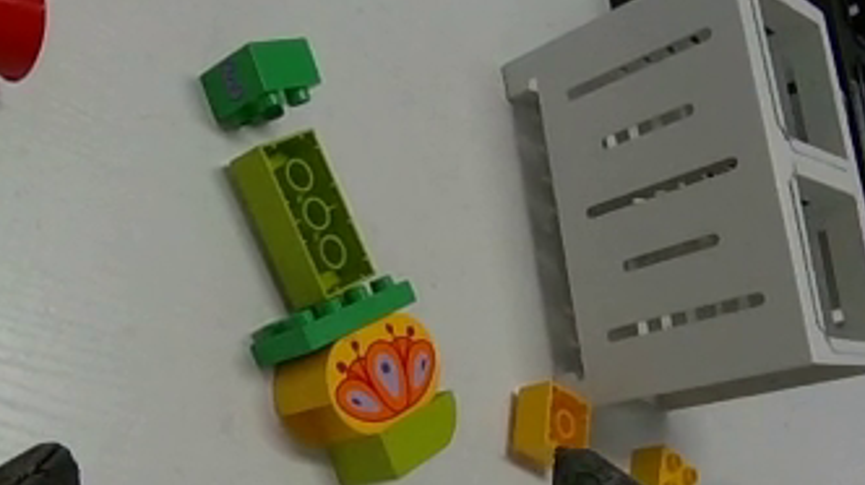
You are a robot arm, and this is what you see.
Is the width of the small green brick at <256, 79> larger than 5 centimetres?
No.
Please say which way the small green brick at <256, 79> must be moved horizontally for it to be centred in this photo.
right
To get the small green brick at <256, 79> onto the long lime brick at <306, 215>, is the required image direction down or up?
down
